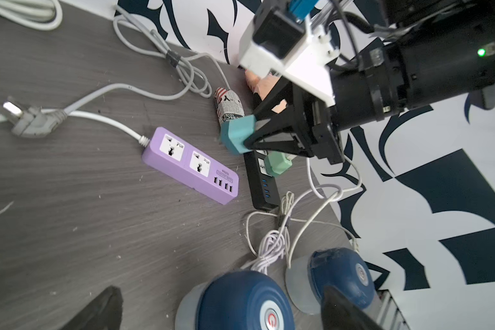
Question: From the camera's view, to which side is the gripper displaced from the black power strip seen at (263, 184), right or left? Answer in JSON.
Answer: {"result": "left"}

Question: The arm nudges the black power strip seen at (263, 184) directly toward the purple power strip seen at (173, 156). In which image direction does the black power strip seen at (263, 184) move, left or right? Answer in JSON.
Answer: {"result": "left"}

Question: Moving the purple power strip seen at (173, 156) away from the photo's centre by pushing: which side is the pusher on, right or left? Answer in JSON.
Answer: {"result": "right"}

